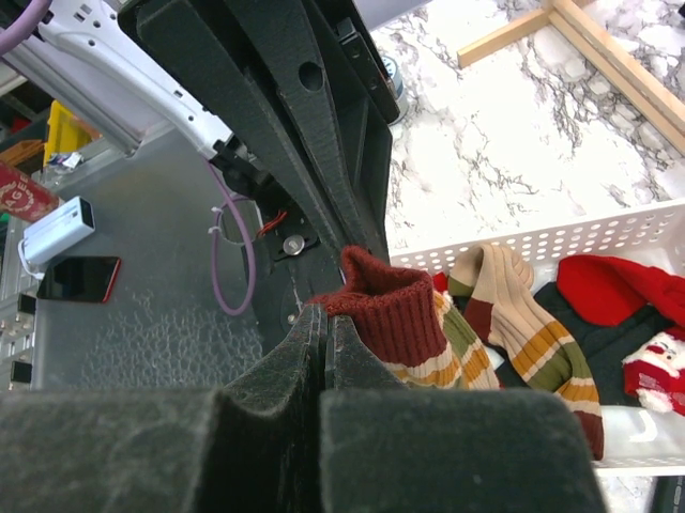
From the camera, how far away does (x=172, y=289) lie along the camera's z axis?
60.6 cm

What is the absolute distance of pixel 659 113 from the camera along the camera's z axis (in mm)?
458

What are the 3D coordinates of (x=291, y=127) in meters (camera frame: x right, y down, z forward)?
(-0.019, -0.047, 0.150)

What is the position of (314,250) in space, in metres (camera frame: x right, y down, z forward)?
(-0.042, -0.012, 0.554)

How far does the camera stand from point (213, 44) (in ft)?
0.44

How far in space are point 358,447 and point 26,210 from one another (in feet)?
2.83

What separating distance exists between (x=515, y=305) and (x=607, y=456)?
15.0 cm

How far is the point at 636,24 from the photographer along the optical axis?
20.97 inches

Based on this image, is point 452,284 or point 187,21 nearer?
point 187,21

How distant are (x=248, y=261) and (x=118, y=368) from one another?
0.24 metres

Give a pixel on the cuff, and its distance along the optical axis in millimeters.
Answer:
[391,310], 128 millimeters

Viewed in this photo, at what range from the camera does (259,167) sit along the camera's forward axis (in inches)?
18.98

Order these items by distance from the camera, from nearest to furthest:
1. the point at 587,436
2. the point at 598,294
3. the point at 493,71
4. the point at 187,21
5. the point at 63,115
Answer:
the point at 187,21 < the point at 587,436 < the point at 598,294 < the point at 493,71 < the point at 63,115

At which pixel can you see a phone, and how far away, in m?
(75, 278), 0.676 m

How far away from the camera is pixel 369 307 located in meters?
0.13

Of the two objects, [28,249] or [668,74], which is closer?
[668,74]

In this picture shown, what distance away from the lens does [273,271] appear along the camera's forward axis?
22.10 inches

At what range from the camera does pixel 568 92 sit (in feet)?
1.72

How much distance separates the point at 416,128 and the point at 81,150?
65.9cm
